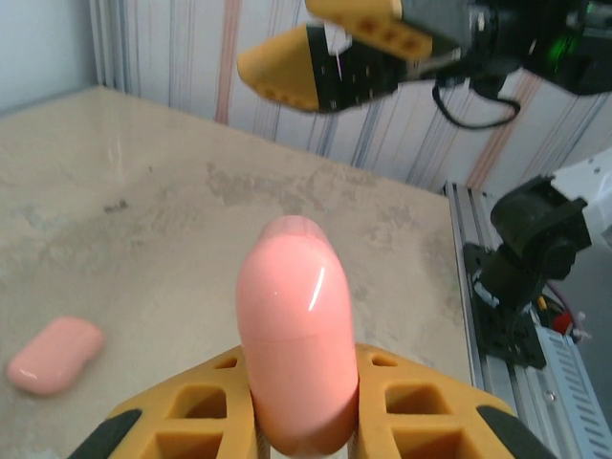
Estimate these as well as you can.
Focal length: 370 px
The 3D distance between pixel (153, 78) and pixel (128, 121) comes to 7.4 inches.
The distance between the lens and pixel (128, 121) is 25.0 inches.
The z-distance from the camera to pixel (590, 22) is 9.6 inches.
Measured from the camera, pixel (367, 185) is 25.2 inches away.
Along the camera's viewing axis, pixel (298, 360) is 2.4 inches out.
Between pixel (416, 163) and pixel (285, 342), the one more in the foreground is pixel (285, 342).
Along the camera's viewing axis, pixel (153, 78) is 30.4 inches out.
